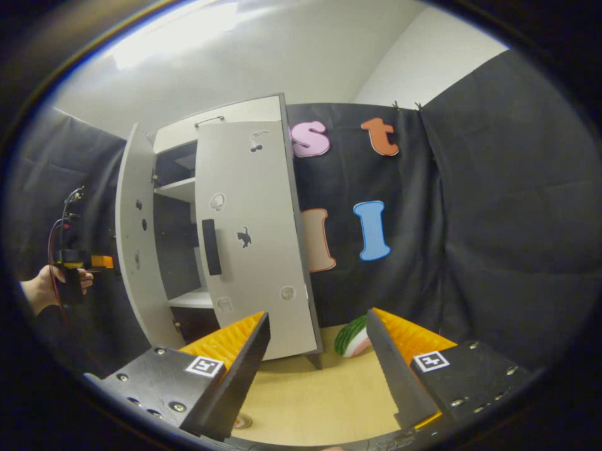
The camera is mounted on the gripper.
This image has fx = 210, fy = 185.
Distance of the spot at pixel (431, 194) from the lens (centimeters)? 89.2 cm
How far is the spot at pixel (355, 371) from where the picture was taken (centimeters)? 54.0 cm
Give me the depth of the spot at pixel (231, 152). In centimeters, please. 49.5 cm
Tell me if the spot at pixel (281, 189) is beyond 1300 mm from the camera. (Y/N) N
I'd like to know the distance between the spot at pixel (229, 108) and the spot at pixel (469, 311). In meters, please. 1.479 m
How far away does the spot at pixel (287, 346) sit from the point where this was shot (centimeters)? 47.2 cm
